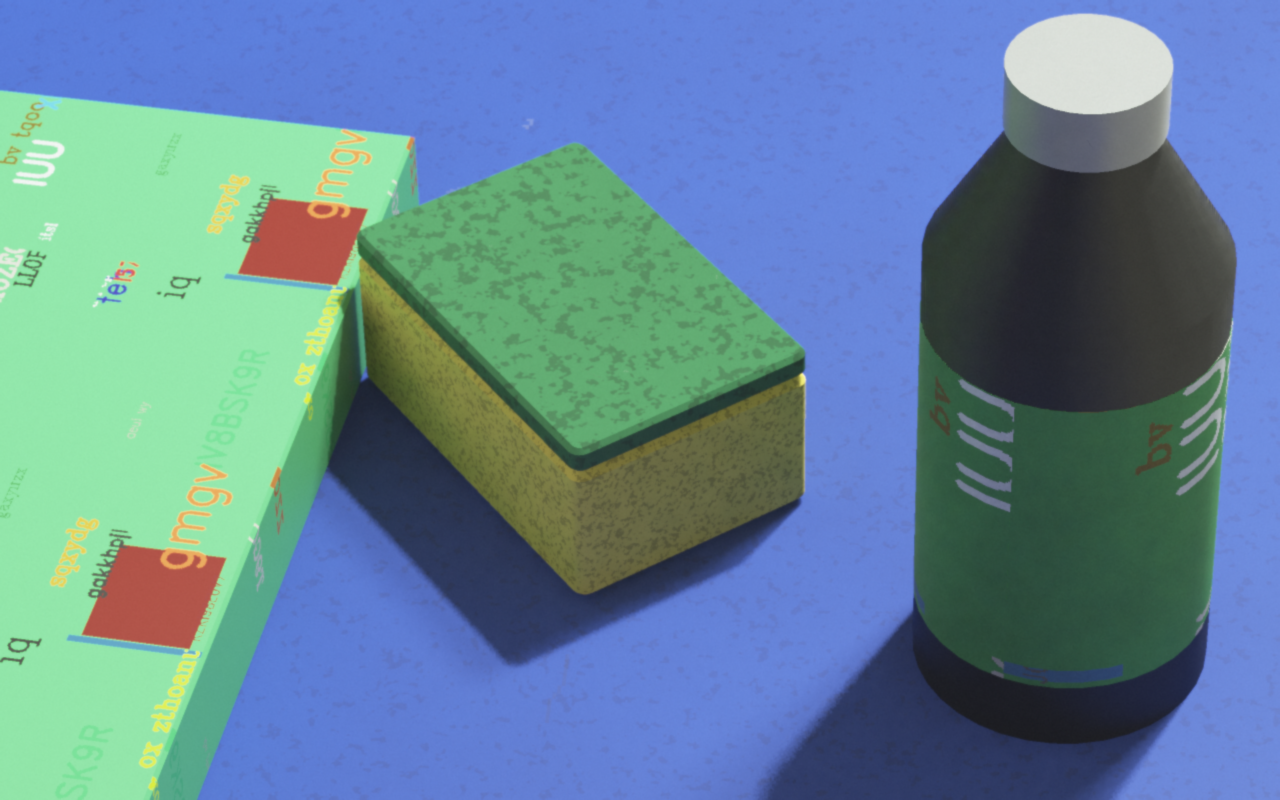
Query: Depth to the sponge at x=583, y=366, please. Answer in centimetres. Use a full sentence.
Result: The image puts the sponge at x=583, y=366 at a depth of 94.8 cm.
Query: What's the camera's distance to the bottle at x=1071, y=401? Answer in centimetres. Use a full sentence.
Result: The camera sees the bottle at x=1071, y=401 at a depth of 86.4 cm.
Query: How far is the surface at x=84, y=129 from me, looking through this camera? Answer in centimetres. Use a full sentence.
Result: Looking through the camera, the surface at x=84, y=129 is about 103.3 cm away.
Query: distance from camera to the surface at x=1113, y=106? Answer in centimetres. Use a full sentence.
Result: The surface at x=1113, y=106 has a depth from the camera of 84.1 cm.
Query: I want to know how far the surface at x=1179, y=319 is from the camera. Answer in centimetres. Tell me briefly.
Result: The depth at the surface at x=1179, y=319 is 86.0 cm.
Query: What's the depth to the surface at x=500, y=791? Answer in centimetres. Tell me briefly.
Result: The depth at the surface at x=500, y=791 is 91.4 cm.
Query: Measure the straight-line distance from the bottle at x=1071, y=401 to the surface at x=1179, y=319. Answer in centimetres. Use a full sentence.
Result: A string stretched from the bottle at x=1071, y=401 to the surface at x=1179, y=319 would measure 2.4 cm.
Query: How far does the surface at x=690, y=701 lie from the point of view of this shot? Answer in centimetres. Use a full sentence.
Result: Relative to the camera, the surface at x=690, y=701 sits at a depth of 93.1 cm.
